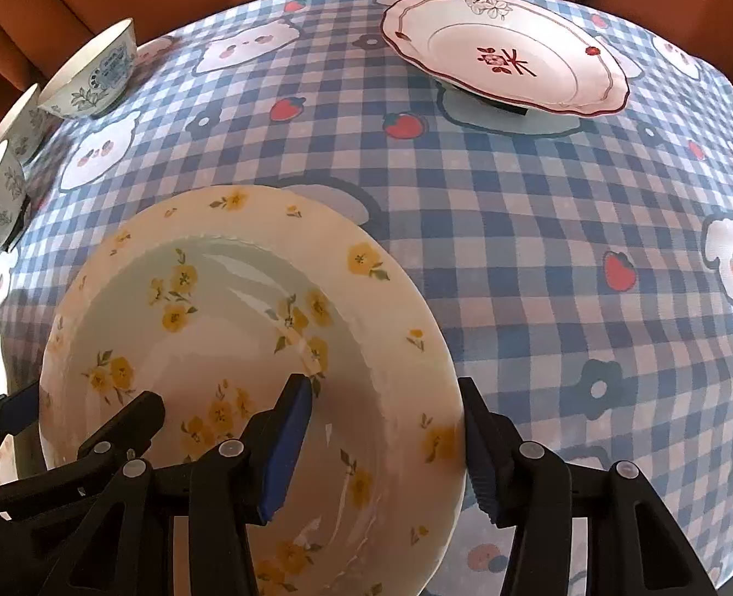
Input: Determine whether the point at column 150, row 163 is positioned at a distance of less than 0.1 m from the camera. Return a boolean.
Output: False
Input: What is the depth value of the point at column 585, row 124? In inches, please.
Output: 6.8
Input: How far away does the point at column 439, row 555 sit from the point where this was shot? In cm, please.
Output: 8.1
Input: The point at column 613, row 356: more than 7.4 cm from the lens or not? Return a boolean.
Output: True
